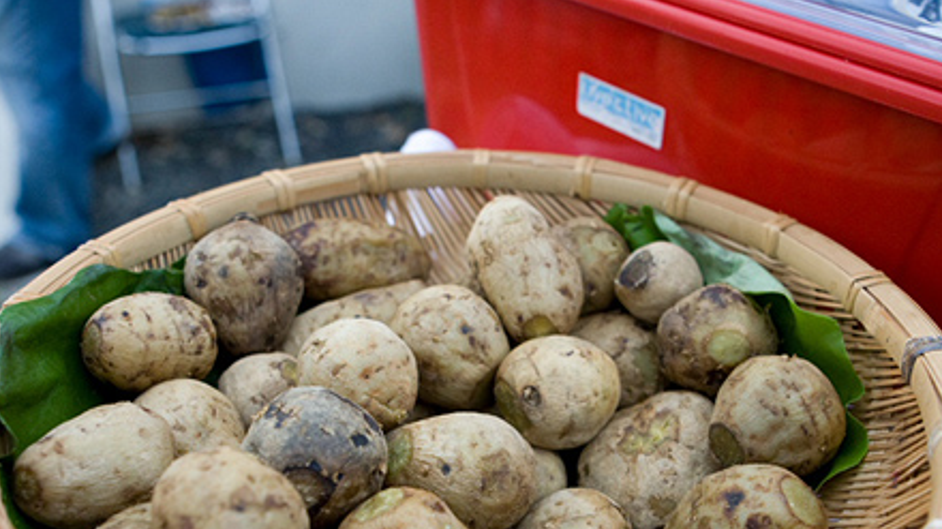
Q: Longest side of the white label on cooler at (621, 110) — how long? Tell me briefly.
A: Approximately 4.7 cm.
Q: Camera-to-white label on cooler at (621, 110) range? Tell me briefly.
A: It's roughly 69.1 cm from the lens.
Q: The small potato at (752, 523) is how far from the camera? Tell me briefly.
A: Looks like 51.6 cm.
